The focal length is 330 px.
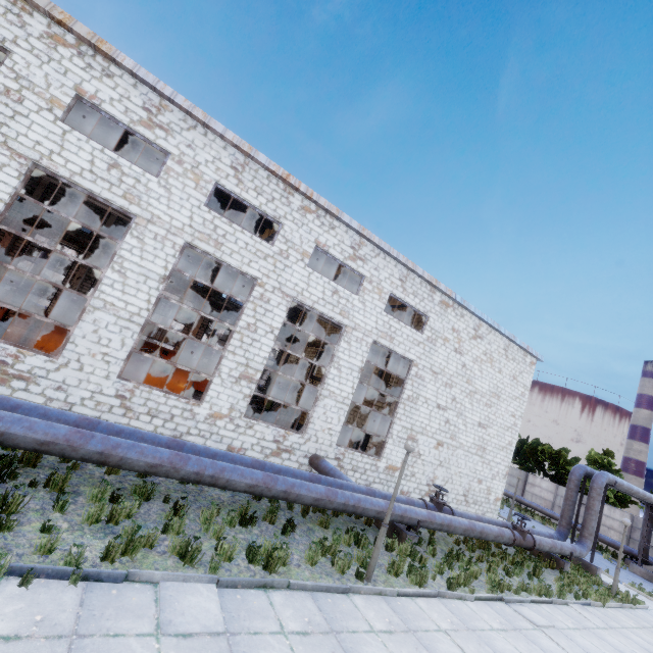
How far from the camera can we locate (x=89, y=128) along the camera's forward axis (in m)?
14.0

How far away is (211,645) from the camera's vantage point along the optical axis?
4578 millimetres

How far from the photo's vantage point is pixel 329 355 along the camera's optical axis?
2594cm

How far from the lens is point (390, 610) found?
707 centimetres

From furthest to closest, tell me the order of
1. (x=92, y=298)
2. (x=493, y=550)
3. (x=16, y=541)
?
1. (x=493, y=550)
2. (x=92, y=298)
3. (x=16, y=541)

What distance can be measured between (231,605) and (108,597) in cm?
188

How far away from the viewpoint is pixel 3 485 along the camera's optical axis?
20.4ft

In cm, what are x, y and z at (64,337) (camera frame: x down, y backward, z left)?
(41, -1237, 991)

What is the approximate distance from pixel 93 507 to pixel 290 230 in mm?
10727

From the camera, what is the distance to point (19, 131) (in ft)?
30.8

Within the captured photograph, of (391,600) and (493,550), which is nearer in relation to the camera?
(391,600)

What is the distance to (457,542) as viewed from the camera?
44.2 feet

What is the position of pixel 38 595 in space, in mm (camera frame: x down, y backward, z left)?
(3554, -4316, 3811)

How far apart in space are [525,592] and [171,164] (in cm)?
1912

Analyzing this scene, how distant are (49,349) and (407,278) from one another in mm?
15331

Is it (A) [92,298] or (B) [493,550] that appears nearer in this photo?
(A) [92,298]

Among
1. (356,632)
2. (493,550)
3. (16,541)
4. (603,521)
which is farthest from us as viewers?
(603,521)

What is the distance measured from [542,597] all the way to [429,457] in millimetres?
6802

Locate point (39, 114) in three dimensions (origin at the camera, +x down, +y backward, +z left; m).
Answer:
(-6.22, -9.59, 8.43)

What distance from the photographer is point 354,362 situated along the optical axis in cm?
1502

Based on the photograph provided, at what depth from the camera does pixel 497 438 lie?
2017cm

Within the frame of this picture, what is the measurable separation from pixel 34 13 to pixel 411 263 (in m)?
15.7
